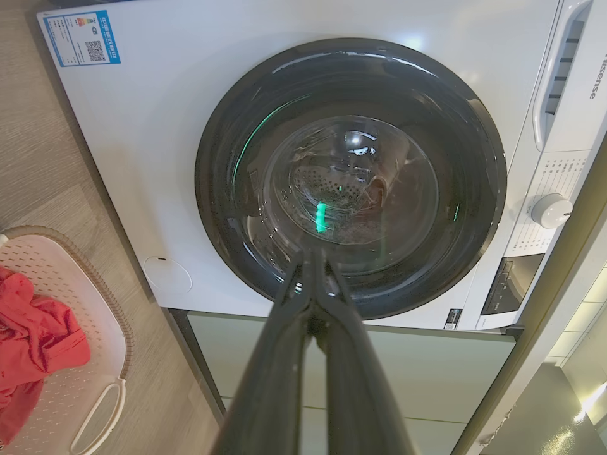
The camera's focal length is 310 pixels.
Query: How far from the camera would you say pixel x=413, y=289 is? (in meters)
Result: 0.565 m
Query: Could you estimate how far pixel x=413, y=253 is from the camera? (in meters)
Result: 0.548 m
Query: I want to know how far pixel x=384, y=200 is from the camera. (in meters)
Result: 0.519 m
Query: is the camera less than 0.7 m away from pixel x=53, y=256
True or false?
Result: True
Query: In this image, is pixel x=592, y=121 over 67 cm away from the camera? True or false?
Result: False
